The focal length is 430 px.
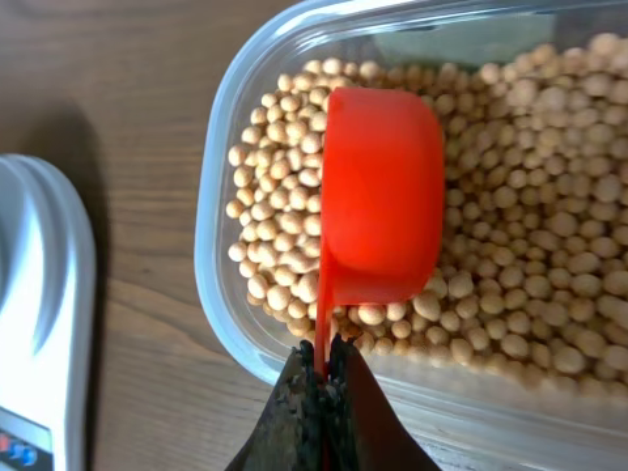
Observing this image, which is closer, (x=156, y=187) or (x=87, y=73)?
(x=156, y=187)

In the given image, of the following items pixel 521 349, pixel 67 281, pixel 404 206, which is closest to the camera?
pixel 404 206

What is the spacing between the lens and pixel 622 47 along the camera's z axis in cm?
10.4

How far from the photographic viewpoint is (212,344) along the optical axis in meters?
0.222

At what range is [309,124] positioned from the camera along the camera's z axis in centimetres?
13.7

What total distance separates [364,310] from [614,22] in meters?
0.099

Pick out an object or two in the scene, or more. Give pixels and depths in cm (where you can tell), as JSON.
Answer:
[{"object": "beans", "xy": [578, 224], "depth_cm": 11.5}, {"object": "red scoop", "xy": [382, 196], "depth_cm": 9.4}, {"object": "clear tub", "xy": [225, 170]}]

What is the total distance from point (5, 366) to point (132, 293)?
0.087 m

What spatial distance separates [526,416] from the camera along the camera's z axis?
0.330ft

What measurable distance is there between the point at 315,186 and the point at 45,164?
21.5 centimetres

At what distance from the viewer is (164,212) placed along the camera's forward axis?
242mm

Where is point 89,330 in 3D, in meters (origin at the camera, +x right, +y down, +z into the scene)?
(-0.134, 0.056, 0.251)

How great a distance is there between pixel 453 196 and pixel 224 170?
7.2cm

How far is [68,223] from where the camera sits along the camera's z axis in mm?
245

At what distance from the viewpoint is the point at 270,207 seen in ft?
0.461

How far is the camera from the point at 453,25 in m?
0.115

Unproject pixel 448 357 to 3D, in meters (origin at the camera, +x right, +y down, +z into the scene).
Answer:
(0.039, 0.036, 0.124)

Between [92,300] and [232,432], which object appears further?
[92,300]
